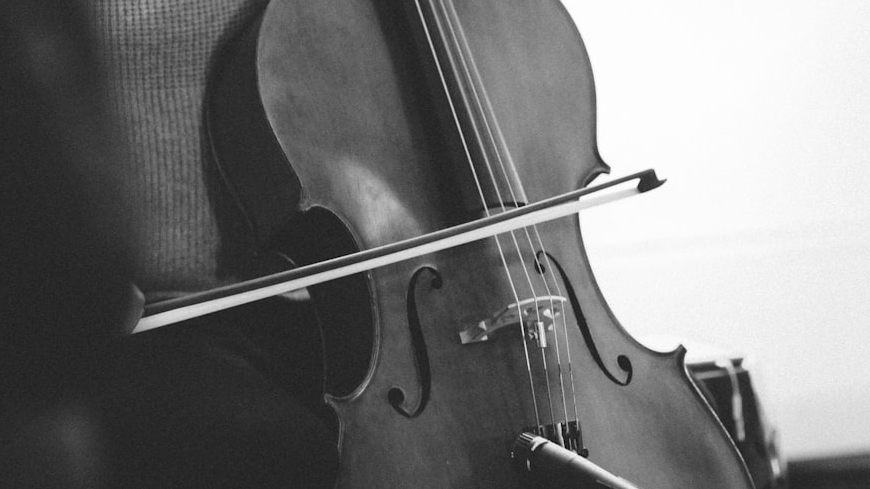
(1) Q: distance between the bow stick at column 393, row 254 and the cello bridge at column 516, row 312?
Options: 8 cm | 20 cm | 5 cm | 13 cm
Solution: 13 cm
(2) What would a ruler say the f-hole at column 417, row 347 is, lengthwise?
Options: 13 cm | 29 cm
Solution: 13 cm
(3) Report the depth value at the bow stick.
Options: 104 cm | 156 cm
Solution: 104 cm
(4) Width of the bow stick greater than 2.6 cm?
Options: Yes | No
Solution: No
